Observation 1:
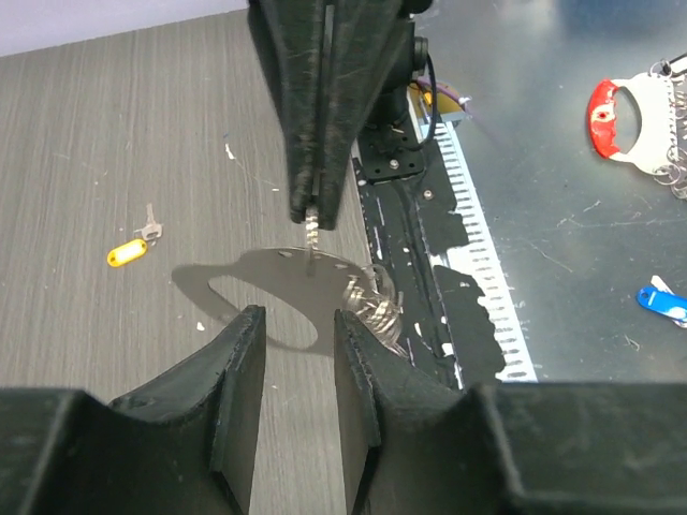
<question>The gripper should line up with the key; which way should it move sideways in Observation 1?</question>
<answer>Left.</answer>
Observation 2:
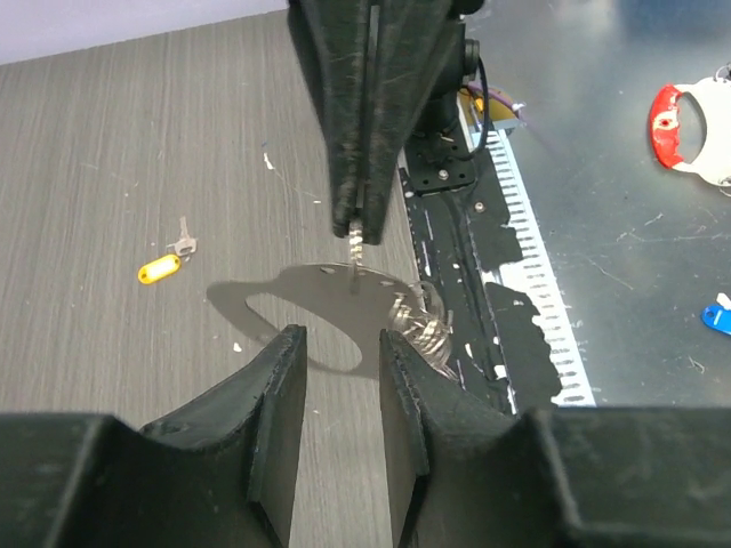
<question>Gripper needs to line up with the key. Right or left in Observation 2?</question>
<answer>Left.</answer>
